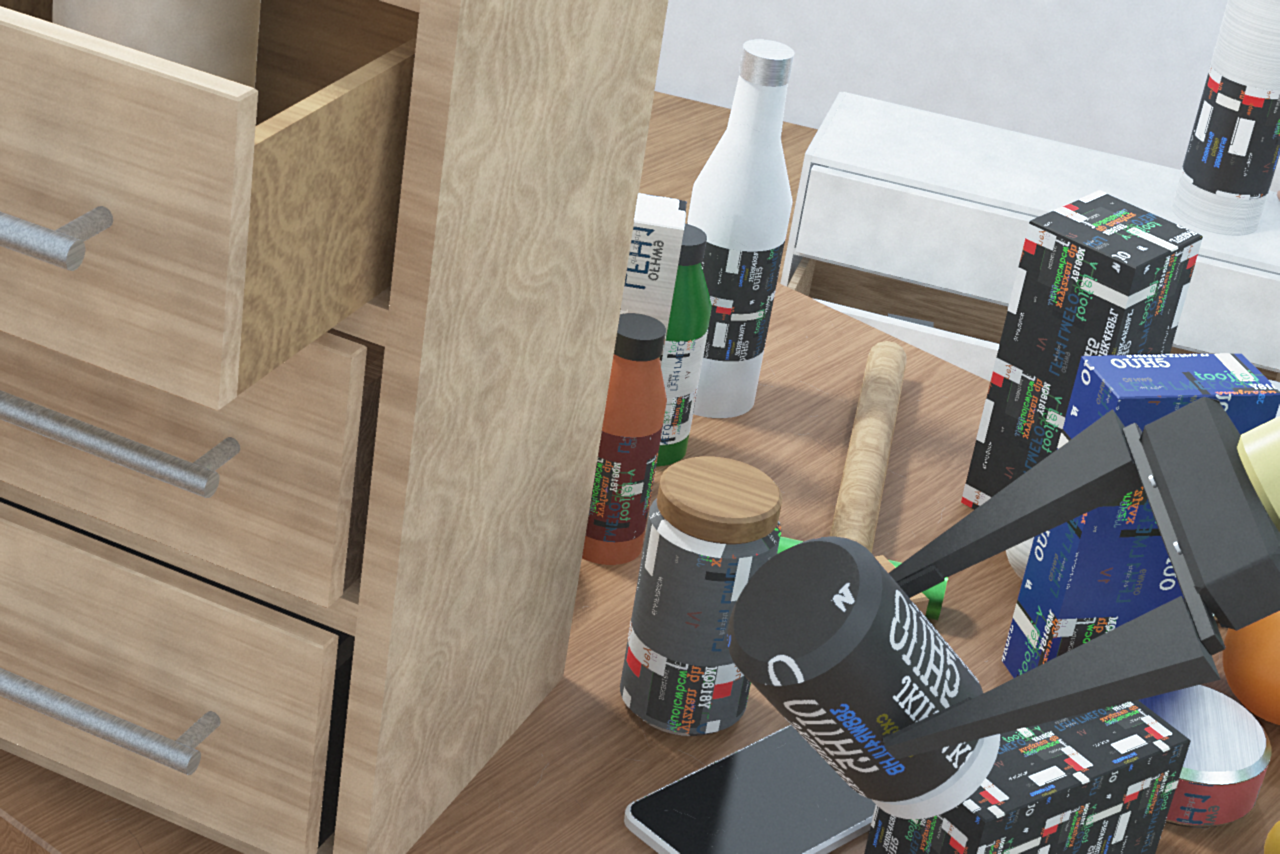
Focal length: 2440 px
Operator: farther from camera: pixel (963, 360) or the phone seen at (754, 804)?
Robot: Pixel (963, 360).
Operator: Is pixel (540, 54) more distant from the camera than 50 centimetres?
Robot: Yes.
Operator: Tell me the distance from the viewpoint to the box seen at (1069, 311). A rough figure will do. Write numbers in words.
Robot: One hundred thirty-seven centimetres.
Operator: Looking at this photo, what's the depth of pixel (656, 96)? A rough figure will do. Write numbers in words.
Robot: Three hundred ninety-one centimetres.
